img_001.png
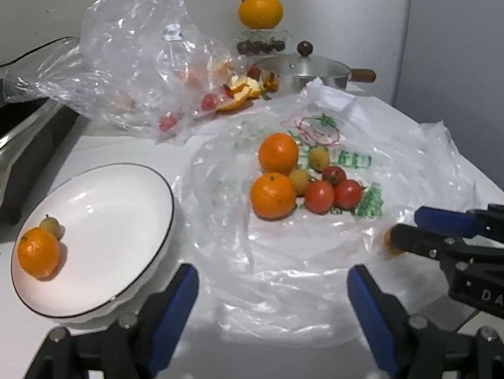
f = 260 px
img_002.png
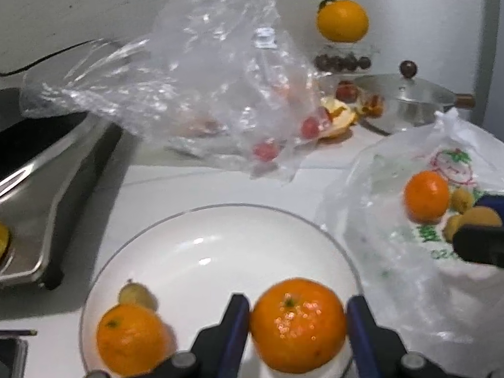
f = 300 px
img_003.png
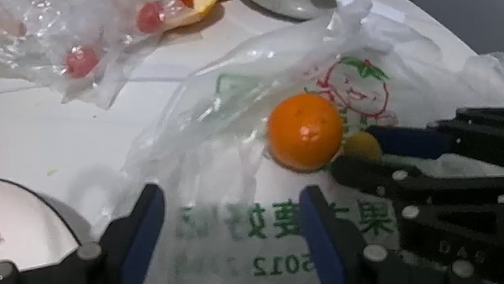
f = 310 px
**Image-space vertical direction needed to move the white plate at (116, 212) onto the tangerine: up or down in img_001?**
up

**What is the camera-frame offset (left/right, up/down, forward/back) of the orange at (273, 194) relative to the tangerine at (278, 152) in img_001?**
left: 0.5 cm / down: 4.3 cm / back: 3.9 cm

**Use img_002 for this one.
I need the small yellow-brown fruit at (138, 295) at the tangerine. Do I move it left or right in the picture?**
right

